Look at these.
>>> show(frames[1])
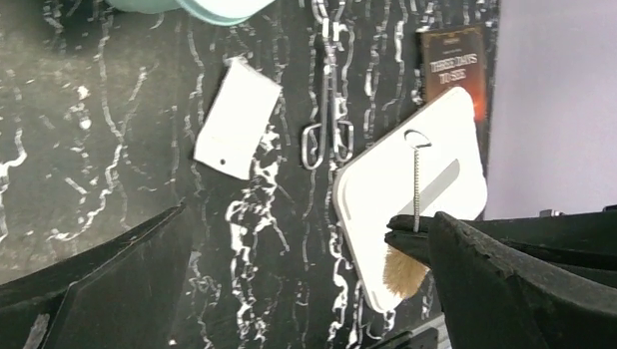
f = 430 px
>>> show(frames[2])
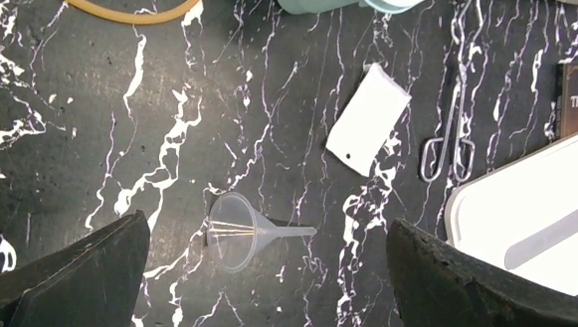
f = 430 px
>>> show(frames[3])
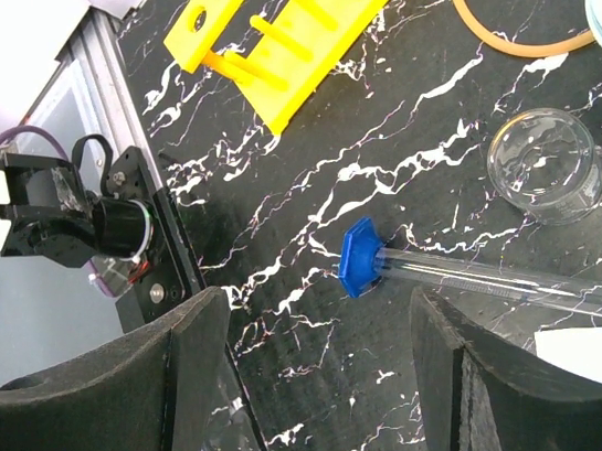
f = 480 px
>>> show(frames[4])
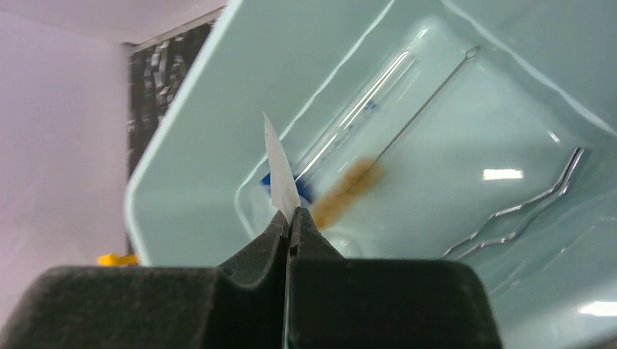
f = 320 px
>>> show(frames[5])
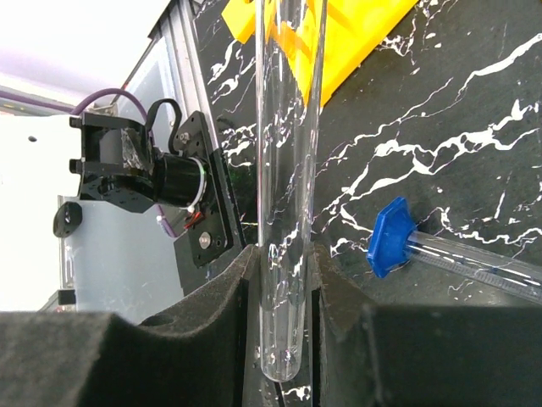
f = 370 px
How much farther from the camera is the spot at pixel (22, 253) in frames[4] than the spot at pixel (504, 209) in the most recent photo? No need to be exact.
290 millimetres
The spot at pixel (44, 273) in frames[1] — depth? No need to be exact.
around 87 millimetres
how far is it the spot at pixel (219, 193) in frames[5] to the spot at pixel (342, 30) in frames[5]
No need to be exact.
around 224 millimetres
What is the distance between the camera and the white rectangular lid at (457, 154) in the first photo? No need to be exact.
around 630 millimetres
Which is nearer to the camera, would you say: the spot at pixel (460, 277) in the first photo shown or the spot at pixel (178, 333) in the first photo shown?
the spot at pixel (460, 277) in the first photo shown
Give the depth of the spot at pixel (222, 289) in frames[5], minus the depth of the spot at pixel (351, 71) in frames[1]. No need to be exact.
-394 millimetres
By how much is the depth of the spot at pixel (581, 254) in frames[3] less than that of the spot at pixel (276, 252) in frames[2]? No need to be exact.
122 millimetres
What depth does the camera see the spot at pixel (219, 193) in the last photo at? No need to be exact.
around 443 millimetres
